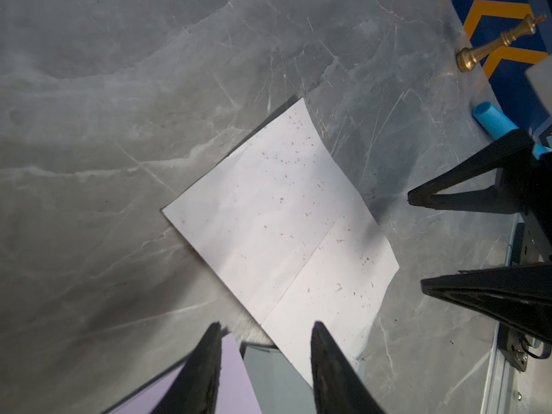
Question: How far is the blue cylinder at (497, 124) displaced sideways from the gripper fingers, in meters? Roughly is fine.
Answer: 0.32 m right

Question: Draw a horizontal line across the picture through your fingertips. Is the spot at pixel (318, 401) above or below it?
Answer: below

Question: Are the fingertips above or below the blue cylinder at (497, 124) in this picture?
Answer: below

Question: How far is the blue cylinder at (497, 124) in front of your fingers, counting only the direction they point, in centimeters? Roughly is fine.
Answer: 27 cm

